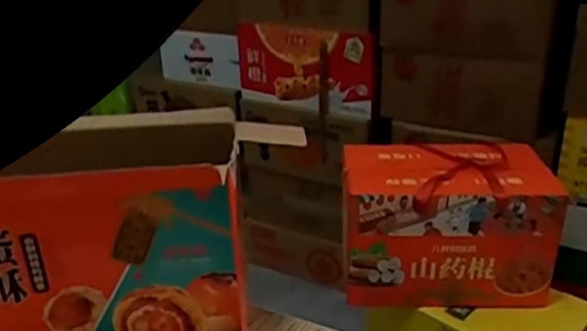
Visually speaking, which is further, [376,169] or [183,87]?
[183,87]

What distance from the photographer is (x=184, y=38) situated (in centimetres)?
208.0

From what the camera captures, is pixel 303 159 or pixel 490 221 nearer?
pixel 490 221

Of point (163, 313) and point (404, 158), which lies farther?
point (404, 158)

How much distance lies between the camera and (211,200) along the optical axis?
614 mm

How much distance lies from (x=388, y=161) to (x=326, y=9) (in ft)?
2.02

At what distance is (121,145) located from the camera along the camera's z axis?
0.76 m

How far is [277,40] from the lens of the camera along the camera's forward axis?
1.88m

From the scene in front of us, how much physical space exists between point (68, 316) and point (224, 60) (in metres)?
1.47

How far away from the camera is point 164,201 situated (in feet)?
2.02

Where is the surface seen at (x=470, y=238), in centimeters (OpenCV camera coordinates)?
(35.1, 14.5, 118.7)

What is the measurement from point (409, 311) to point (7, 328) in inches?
32.72

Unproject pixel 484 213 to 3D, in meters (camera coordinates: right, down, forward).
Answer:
(0.371, 0.093, 1.163)

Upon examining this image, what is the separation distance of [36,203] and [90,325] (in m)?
0.16

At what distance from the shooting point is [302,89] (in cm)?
190.6

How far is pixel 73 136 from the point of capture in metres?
0.75

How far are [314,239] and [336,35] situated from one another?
700mm

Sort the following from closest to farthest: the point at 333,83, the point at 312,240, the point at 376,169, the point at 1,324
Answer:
the point at 1,324 → the point at 376,169 → the point at 333,83 → the point at 312,240

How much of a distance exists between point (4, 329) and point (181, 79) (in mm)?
1568

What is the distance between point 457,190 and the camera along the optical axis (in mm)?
1206

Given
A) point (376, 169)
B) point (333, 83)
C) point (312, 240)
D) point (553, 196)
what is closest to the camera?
point (553, 196)

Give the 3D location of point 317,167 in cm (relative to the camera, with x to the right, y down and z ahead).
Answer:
(7.9, 0.7, 192.3)

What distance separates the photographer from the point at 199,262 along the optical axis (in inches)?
25.05
